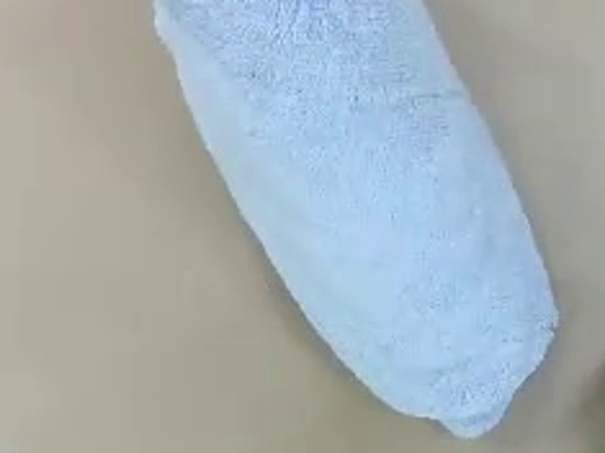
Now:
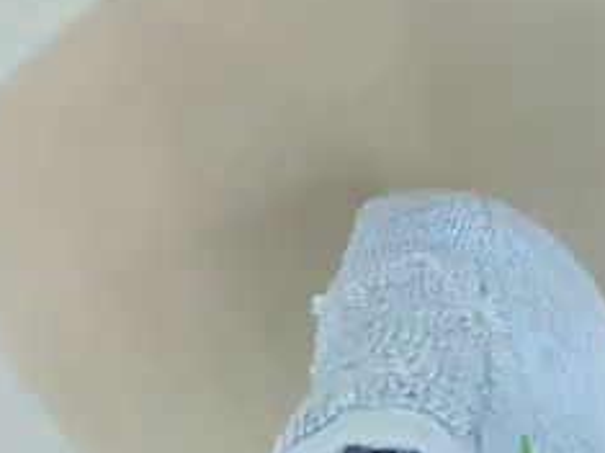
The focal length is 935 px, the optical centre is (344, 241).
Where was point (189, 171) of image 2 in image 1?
[95, 86]
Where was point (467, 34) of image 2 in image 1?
out of view
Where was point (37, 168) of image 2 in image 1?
out of view
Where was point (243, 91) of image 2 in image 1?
out of view
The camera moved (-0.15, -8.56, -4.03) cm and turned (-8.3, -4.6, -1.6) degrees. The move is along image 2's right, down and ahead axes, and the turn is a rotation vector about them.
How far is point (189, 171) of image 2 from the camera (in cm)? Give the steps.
In image 1: (95, 86)
Lens distortion: too large to triangulate
Estimated depth: about 39.2 cm
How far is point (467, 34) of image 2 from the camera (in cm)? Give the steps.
In image 1: out of view, so can't triangulate
Estimated depth: about 35.4 cm
